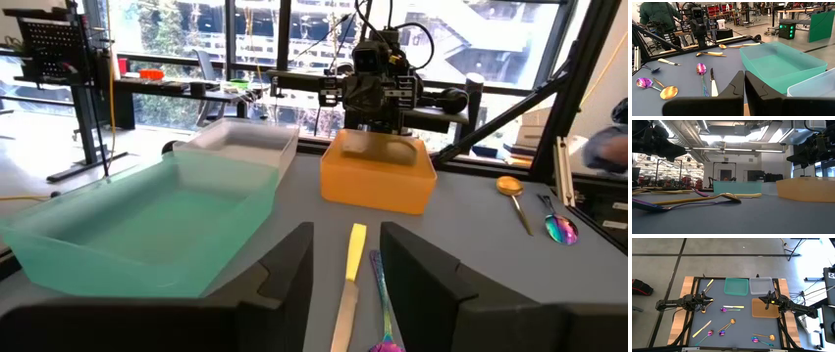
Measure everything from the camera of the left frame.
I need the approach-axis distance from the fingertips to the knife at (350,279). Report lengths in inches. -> 7.7
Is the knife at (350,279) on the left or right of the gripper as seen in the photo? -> right
